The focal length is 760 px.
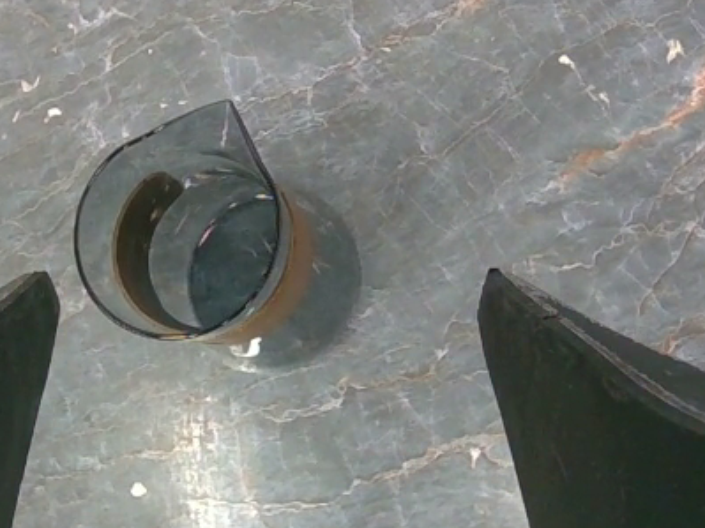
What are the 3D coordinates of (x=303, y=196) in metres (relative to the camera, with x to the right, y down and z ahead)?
(-0.025, -0.033, 0.375)

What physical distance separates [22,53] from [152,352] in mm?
189

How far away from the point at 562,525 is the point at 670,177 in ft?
0.895

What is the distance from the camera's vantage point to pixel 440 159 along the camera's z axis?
0.368 meters

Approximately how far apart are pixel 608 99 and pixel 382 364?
0.162 meters

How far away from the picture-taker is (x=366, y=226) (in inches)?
14.52

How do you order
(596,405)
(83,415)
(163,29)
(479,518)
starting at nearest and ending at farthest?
1. (596,405)
2. (479,518)
3. (83,415)
4. (163,29)

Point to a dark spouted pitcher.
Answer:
(193, 244)

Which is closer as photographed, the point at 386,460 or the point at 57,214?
the point at 386,460

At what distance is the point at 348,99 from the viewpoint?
1.244 feet

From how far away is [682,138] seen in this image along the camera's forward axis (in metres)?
0.355

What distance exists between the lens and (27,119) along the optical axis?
0.403 m

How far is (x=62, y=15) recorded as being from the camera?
0.410 metres

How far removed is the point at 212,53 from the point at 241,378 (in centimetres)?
17.0

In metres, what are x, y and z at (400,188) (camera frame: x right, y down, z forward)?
(0.022, -0.037, 0.369)

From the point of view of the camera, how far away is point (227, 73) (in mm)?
390

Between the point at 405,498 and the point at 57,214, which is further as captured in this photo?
the point at 57,214

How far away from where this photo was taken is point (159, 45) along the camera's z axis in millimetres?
398
